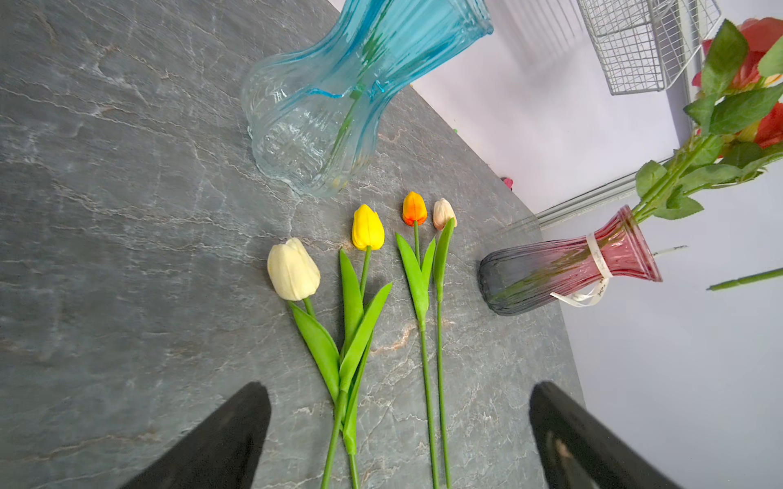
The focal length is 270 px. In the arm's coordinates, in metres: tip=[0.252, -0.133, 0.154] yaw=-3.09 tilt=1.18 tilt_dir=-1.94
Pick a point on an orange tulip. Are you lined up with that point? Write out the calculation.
Orange tulip: pixel (414, 209)
Going straight down, the gripper lands at: (243, 404)
Error right in the image ≈ 0.143 m
Error up in the image ≈ 0.208 m
Image right, in the arm's axes = (cos(yaw), sin(yaw)) = (cos(-3.09), sin(-3.09)) = (-0.999, -0.052)
Image up, in the arm's axes = (-sin(yaw), cos(yaw)) = (0.052, -0.999)
Move = error right × image right + error up × image up = 0.143 × (-0.999, -0.052) + 0.208 × (0.052, -0.999) = (-0.132, -0.215) m
New position = tip + move = (0.252, -0.133) + (-0.132, -0.215) = (0.120, -0.348) m
Length of the move = √((-0.132)² + (-0.215)²) = 0.252 m
Lined up (within 0.02 m)? 0.252 ≥ 0.02, so no
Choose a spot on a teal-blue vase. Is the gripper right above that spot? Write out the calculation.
Teal-blue vase: pixel (316, 94)
Going straight down, the gripper lands at: (243, 404)
Error right in the image ≈ -0.032 m, ignoring height (the point only appears right of the landing spot because of the viewpoint)
Error up in the image ≈ 0.180 m
Image right, in the arm's axes = (cos(yaw), sin(yaw)) = (cos(-3.09), sin(-3.09)) = (-0.999, -0.052)
Image up, in the arm's axes = (-sin(yaw), cos(yaw)) = (0.052, -0.999)
Move = error right × image right + error up × image up = -0.032 × (-0.999, -0.052) + 0.180 × (0.052, -0.999) = (0.041, -0.178) m
New position = tip + move = (0.252, -0.133) + (0.041, -0.178) = (0.293, -0.311) m
Length of the move = √(0.041² + (-0.178)²) = 0.183 m
Lined up (within 0.02 m)? 0.183 ≥ 0.02, so no
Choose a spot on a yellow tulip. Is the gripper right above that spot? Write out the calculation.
Yellow tulip: pixel (368, 235)
Going straight down, the gripper lands at: (243, 404)
Error right in the image ≈ 0.072 m
Error up in the image ≈ 0.142 m
Image right, in the arm's axes = (cos(yaw), sin(yaw)) = (cos(-3.09), sin(-3.09)) = (-0.999, -0.052)
Image up, in the arm's axes = (-sin(yaw), cos(yaw)) = (0.052, -0.999)
Move = error right × image right + error up × image up = 0.072 × (-0.999, -0.052) + 0.142 × (0.052, -0.999) = (-0.065, -0.146) m
New position = tip + move = (0.252, -0.133) + (-0.065, -0.146) = (0.187, -0.279) m
Length of the move = √((-0.065)² + (-0.146)²) = 0.160 m
Lined up (within 0.02 m)? 0.160 ≥ 0.02, so no
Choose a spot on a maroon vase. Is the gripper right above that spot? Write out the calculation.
Maroon vase: pixel (526, 272)
Going straight down, the gripper lands at: (243, 404)
Error right in the image ≈ 0.336 m
Error up in the image ≈ 0.170 m
Image right, in the arm's axes = (cos(yaw), sin(yaw)) = (cos(-3.09), sin(-3.09)) = (-0.999, -0.052)
Image up, in the arm's axes = (-sin(yaw), cos(yaw)) = (0.052, -0.999)
Move = error right × image right + error up × image up = 0.336 × (-0.999, -0.052) + 0.170 × (0.052, -0.999) = (-0.327, -0.187) m
New position = tip + move = (0.252, -0.133) + (-0.327, -0.187) = (-0.075, -0.320) m
Length of the move = √((-0.327)² + (-0.187)²) = 0.377 m
Lined up (within 0.02 m)? 0.377 ≥ 0.02, so no
